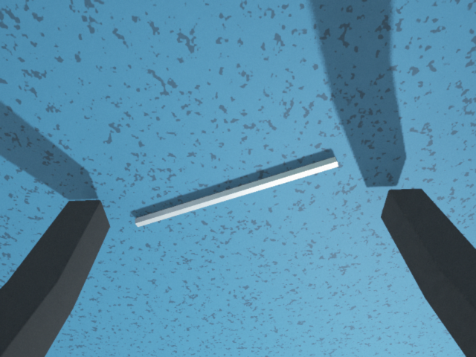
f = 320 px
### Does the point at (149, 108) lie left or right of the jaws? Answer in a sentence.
Aligning the TCP with the point at (149, 108) requires a shift to the left.

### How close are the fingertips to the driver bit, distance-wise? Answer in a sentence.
The driver bit lies roughly 0.6 cm from the fingertips.

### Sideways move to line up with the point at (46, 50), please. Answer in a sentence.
Laterally, the point at (46, 50) lies away from the gripper tips by 4.8 cm left.

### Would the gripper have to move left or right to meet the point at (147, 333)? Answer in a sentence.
From the hand's current position, the point at (147, 333) is to the left.

